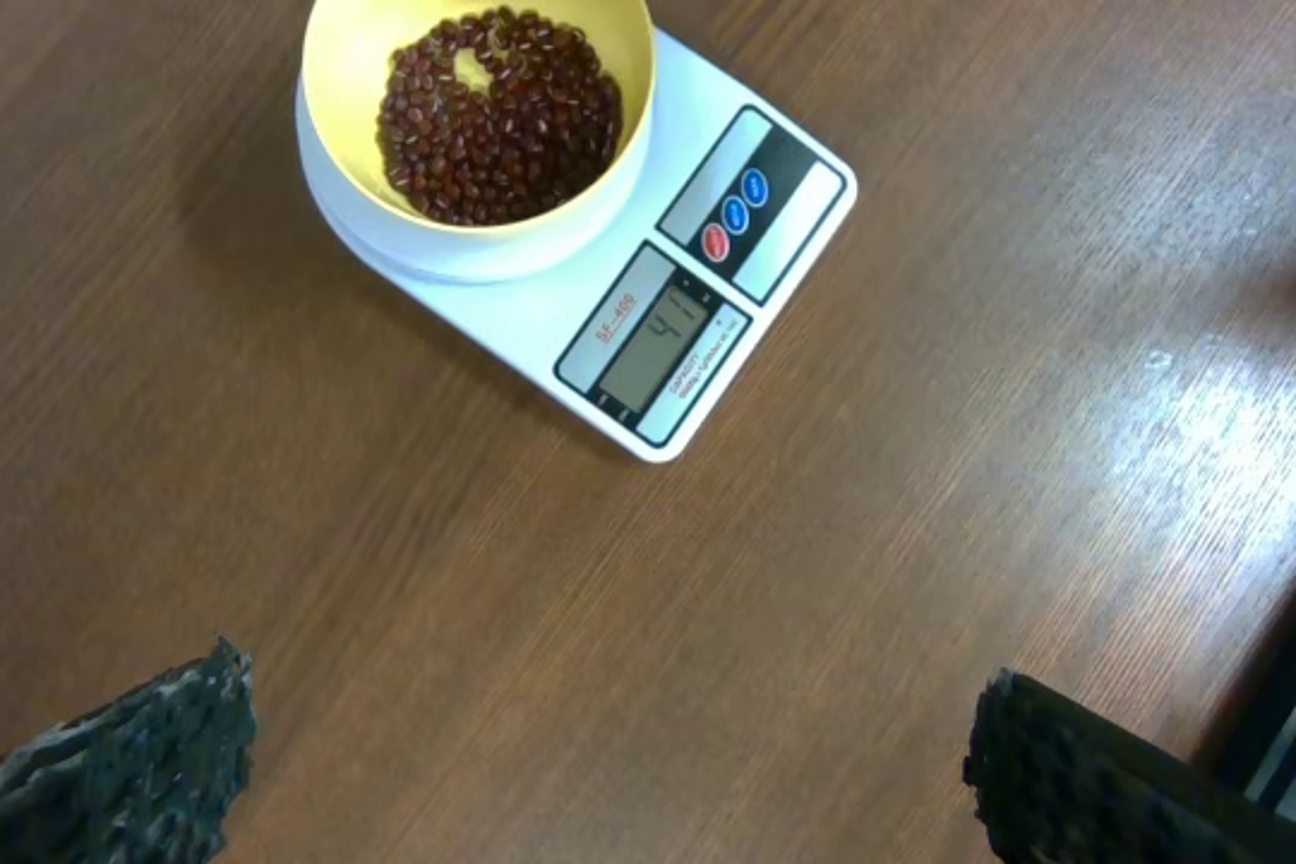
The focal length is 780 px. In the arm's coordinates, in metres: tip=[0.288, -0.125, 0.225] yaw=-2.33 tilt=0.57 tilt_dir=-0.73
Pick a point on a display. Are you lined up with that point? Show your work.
Display: at (668, 327)
Where the gripper would land: (633, 578)
Error right in the image ≈ 0.015 m
Error up in the image ≈ 0.102 m
Image right, in the arm's axes = (cos(yaw), sin(yaw)) = (cos(-2.33), sin(-2.33)) = (-0.688, -0.725)
Image up, in the arm's axes = (-sin(yaw), cos(yaw)) = (0.725, -0.688)
Move = error right × image right + error up × image up = 0.015 × (-0.688, -0.725) + 0.102 × (0.725, -0.688) = (0.064, -0.081) m
Goal = tip + move = (0.288, -0.125) + (0.064, -0.081) = (0.352, -0.206) m
Length of the move = √(0.064² + (-0.081)²) = 0.103 m
Lined up (within 0.02 m)? 0.103 ≥ 0.02, so no
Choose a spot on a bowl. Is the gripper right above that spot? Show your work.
Bowl: at (450, 250)
Where the gripper would land: (633, 578)
Error right in the image ≈ -0.065 m
Error up in the image ≈ 0.120 m
Image right, in the arm's axes = (cos(yaw), sin(yaw)) = (cos(-2.33), sin(-2.33)) = (-0.688, -0.725)
Image up, in the arm's axes = (-sin(yaw), cos(yaw)) = (0.725, -0.688)
Move = error right × image right + error up × image up = -0.065 × (-0.688, -0.725) + 0.120 × (0.725, -0.688) = (0.132, -0.035) m
Goal = tip + move = (0.288, -0.125) + (0.132, -0.035) = (0.420, -0.160) m
Length of the move = √(0.132² + (-0.035)²) = 0.137 m
Lined up (within 0.02 m)? 0.137 ≥ 0.02, so no
